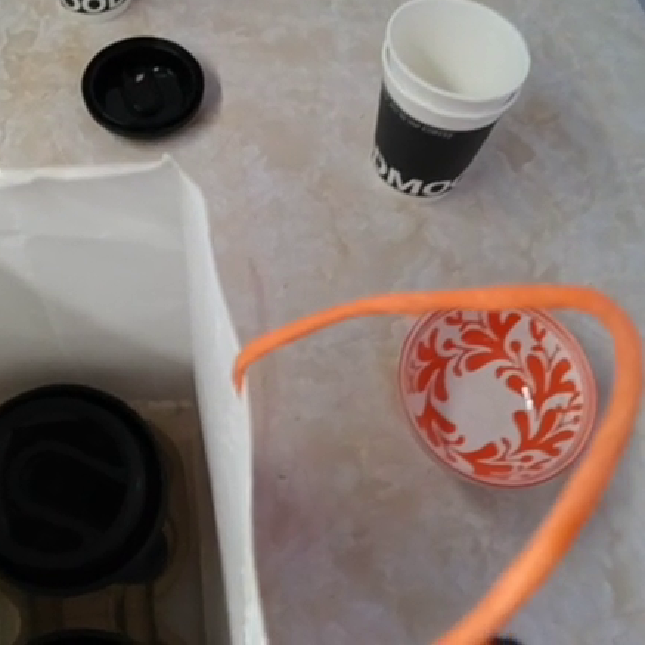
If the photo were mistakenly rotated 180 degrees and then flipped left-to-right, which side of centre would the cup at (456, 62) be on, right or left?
Right
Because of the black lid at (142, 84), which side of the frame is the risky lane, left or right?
Left
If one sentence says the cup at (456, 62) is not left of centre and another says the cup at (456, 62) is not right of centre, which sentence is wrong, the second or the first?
The second
